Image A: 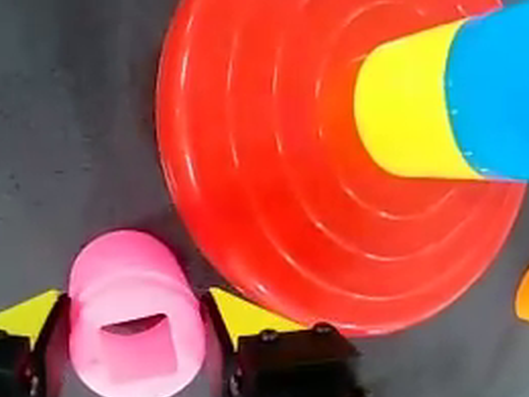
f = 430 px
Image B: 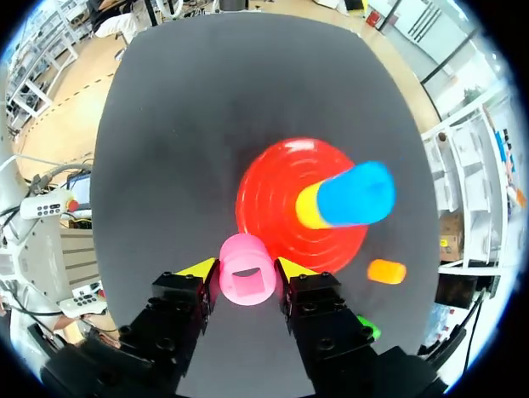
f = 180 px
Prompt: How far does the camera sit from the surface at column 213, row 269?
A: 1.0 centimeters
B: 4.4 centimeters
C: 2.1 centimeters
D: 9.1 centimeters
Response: D: 9.1 centimeters

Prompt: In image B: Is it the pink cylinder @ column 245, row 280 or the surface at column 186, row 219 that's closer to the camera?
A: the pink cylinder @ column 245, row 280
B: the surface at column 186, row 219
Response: A: the pink cylinder @ column 245, row 280

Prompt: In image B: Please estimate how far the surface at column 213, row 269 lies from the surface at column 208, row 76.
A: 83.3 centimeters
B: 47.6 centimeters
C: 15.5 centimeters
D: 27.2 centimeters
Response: D: 27.2 centimeters

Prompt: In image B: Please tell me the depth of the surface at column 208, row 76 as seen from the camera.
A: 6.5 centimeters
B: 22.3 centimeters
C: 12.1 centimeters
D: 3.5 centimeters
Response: B: 22.3 centimeters

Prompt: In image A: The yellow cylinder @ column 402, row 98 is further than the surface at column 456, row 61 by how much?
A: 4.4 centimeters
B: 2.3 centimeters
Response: B: 2.3 centimeters

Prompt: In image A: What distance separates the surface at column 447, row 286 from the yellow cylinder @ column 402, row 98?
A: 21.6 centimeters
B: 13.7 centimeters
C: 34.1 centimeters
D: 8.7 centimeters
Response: D: 8.7 centimeters

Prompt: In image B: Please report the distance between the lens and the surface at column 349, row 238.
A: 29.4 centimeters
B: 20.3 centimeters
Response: B: 20.3 centimeters

